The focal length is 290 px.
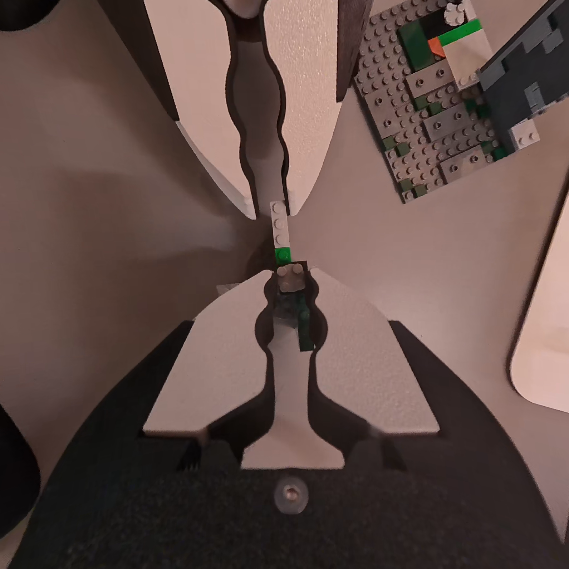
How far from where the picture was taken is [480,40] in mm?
206

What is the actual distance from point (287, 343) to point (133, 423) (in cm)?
15.9

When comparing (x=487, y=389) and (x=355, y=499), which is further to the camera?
(x=487, y=389)

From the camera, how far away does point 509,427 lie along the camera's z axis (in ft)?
0.735

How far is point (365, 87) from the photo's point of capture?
8.16 inches

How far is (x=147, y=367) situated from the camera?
0.079 metres

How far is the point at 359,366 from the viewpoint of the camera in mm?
78

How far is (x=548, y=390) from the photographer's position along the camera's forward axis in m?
0.220

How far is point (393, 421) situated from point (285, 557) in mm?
34

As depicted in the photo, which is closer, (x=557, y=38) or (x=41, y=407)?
(x=557, y=38)

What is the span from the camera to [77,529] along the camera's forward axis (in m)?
0.048

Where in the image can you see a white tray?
[558, 283]

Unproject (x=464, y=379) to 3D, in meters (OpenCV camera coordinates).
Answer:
(0.143, 0.076, 0.222)

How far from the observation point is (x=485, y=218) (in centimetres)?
21.8

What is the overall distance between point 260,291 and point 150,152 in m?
0.165

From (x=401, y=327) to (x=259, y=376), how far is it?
0.048 metres

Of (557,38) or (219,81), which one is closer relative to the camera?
(219,81)

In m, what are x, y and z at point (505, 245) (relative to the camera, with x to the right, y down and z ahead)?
(0.170, -0.029, 0.219)

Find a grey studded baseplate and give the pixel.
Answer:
[394, 104]
